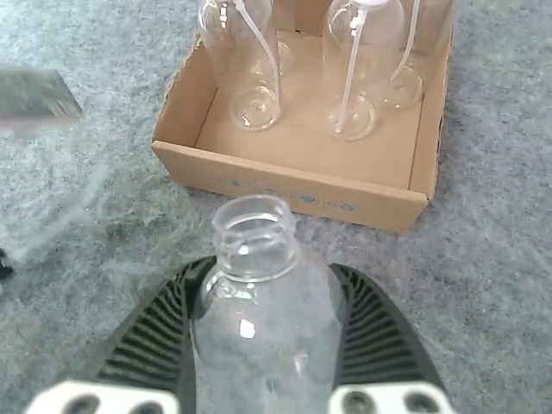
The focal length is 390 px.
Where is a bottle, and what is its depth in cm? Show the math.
Pixel: (269, 306)
Edge pixels: (194, 304), (344, 304)
Apparent span = 344 − 194 = 150 px
Real span ≈ 4.4 cm
Depth = focal length × real span / apparent span = 390 × 4.4 / 150 = 11.4 cm
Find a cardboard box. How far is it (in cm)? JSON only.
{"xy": [398, 153], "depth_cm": 27.3}
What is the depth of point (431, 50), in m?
0.28
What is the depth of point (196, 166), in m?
0.24
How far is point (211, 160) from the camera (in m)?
0.22
